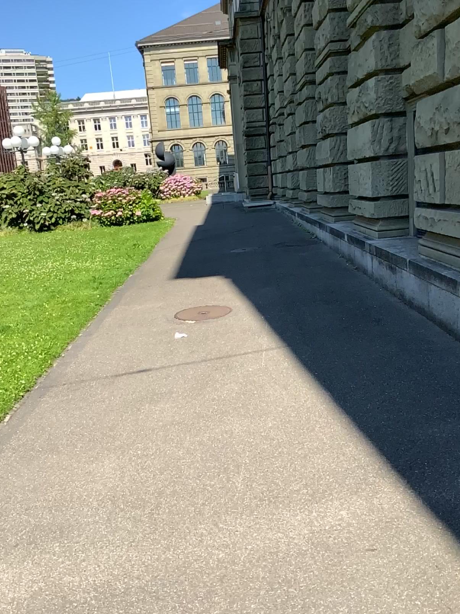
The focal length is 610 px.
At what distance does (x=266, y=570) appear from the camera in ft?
7.99

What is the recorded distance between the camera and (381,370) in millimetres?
4466

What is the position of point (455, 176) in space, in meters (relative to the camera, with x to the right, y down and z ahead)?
(1.83, -1.06, 4.89)

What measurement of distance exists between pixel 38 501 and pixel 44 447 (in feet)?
2.22

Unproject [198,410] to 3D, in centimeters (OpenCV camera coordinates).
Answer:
(-22, 70, 417)

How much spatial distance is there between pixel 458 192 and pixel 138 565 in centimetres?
376

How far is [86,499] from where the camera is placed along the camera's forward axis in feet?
10.3

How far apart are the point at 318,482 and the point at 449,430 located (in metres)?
0.87

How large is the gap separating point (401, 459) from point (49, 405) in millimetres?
2593

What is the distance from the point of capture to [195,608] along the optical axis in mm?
2274

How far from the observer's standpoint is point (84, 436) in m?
3.93

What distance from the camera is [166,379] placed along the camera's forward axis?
4.85 metres

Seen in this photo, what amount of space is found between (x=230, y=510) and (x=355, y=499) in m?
0.59

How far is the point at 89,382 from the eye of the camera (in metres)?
4.97

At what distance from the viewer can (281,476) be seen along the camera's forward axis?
3.18 meters

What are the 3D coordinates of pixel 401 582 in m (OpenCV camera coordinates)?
(0.63, 1.02, 2.27)

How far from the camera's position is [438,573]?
2.29 metres
